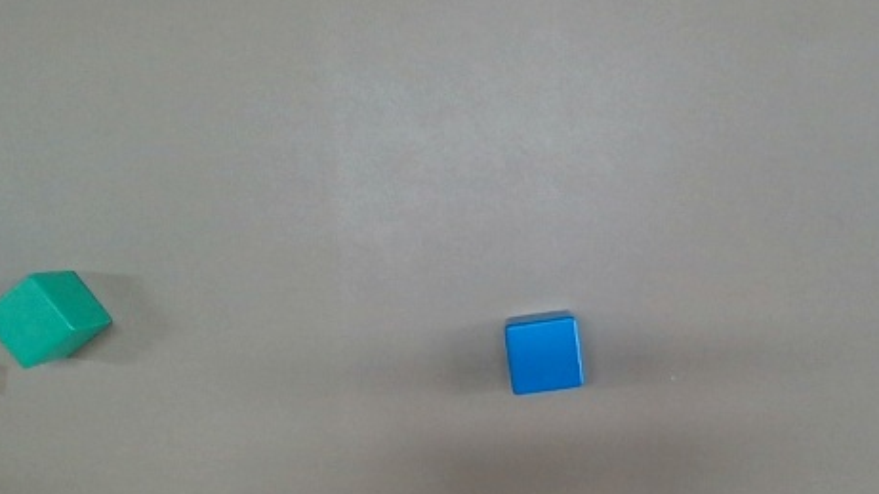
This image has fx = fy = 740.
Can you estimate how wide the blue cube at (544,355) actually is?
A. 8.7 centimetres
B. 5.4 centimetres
B

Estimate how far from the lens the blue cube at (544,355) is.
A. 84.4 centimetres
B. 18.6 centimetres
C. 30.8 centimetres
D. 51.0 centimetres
D

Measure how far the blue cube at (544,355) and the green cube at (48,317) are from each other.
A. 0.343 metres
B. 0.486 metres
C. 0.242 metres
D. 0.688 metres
A

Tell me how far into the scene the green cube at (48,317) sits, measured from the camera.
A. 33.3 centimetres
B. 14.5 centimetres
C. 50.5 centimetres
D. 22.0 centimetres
C

